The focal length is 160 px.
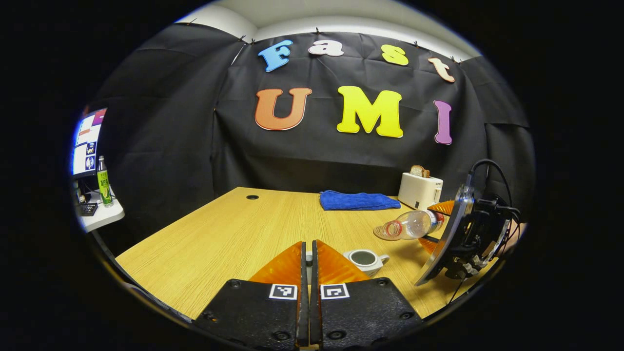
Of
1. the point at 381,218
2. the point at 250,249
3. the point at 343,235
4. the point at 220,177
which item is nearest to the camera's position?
the point at 250,249

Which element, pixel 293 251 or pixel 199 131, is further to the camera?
pixel 199 131

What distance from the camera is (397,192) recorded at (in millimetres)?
726

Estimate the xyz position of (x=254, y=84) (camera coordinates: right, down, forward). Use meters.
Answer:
(-0.328, -0.640, 0.713)

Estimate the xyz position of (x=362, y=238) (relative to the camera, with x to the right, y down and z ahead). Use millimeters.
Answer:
(137, 174, 363)

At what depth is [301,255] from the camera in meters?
0.114

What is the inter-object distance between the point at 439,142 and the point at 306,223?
825mm

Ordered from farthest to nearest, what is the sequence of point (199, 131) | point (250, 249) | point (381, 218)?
point (199, 131) → point (381, 218) → point (250, 249)

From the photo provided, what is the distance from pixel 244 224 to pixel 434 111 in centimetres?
109.2

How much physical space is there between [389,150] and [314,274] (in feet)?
2.450

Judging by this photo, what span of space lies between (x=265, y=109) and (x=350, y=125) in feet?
1.486

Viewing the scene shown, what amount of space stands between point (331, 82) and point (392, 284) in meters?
0.909

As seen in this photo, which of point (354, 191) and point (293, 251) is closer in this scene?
point (293, 251)

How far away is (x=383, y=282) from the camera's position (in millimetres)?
62

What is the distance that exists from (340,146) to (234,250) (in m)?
0.640

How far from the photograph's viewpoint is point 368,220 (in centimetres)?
47.4

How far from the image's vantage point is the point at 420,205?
504mm

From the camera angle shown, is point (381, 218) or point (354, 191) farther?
point (354, 191)

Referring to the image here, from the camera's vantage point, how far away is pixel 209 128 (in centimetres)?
70.6

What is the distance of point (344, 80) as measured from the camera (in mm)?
665

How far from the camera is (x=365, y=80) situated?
2.124ft

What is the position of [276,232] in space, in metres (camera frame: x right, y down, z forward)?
(-0.089, 0.155, 0.376)

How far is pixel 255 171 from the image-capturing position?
2.545 feet
